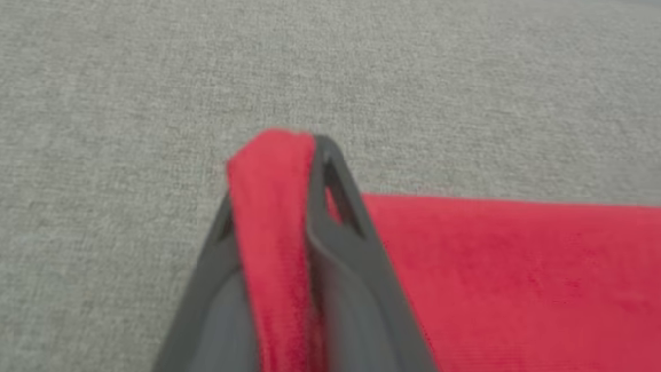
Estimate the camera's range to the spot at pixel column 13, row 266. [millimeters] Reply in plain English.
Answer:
It's roughly 140 millimetres from the lens.
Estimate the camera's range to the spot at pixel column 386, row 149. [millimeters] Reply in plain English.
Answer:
It's roughly 188 millimetres from the lens.
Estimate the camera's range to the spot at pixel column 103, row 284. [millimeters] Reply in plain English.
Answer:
It's roughly 142 millimetres from the lens.
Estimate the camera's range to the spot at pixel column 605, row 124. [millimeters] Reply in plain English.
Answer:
It's roughly 217 millimetres from the lens.
